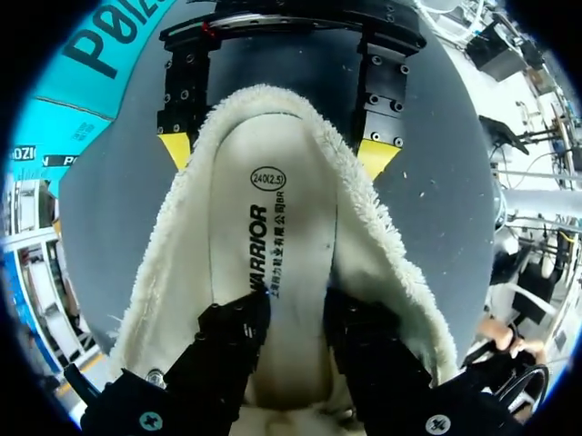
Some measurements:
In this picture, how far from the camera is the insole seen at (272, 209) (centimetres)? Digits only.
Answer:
9.2
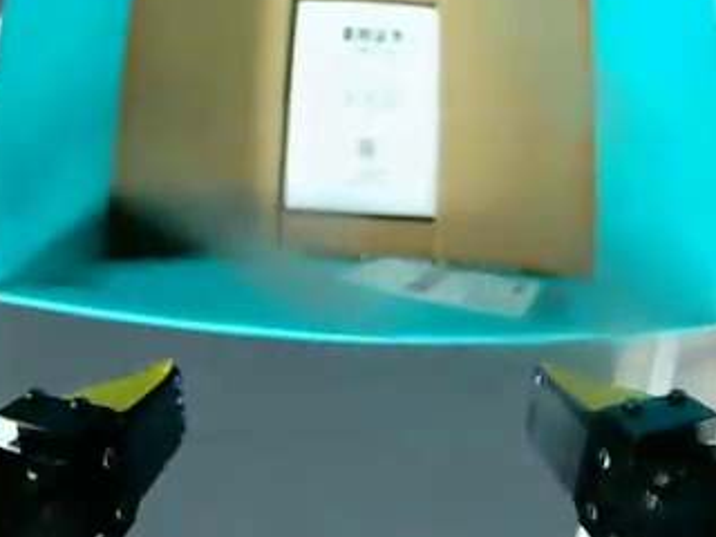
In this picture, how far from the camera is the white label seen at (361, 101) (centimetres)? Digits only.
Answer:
33.5
